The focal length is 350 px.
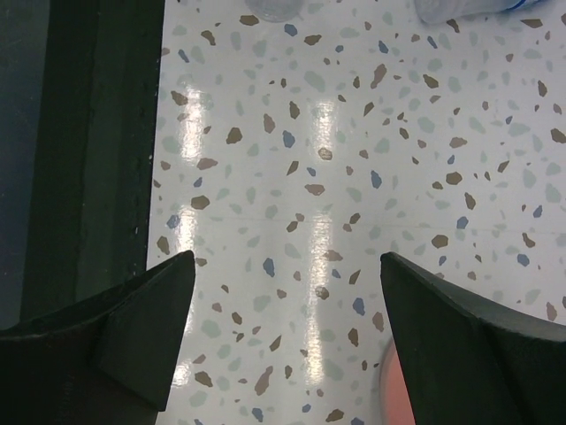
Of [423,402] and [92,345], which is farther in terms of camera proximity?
[423,402]

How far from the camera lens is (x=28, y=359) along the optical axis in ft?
0.188

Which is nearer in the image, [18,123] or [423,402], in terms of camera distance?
[423,402]

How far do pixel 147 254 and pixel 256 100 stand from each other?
0.638 feet

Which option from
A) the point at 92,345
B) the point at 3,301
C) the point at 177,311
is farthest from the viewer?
the point at 3,301

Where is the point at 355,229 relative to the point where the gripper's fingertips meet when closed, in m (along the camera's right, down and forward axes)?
(0.070, -0.005, 0.219)

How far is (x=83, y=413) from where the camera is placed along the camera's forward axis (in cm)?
7.5

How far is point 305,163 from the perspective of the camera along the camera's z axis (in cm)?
36.8

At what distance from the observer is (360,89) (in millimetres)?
378

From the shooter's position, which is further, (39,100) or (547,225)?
(547,225)

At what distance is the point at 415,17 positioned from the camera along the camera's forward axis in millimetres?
389

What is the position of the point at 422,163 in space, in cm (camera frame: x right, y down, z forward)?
(14.4, -5.9, 37.9)

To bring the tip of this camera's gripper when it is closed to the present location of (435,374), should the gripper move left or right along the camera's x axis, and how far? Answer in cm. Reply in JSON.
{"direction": "right", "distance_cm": 4.1}

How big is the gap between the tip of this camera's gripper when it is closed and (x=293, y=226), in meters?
0.214

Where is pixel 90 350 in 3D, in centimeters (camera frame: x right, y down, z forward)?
(-4.3, 2.9, 7.5)

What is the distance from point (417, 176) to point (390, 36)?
0.523 feet

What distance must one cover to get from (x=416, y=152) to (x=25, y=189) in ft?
1.319

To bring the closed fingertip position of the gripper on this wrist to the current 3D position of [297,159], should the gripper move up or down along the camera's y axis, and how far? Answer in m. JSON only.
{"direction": "up", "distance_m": 0.079}

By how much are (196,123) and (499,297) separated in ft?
1.233

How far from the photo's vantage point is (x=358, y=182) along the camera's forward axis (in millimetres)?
372

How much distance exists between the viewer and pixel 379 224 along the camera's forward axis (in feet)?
1.218

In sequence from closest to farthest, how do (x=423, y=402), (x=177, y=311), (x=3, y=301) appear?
(x=423, y=402), (x=177, y=311), (x=3, y=301)

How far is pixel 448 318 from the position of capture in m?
0.085

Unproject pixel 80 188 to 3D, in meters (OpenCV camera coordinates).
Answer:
(-0.207, -0.029, 0.341)

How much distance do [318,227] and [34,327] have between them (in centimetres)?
30.5

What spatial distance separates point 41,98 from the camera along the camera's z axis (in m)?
0.342
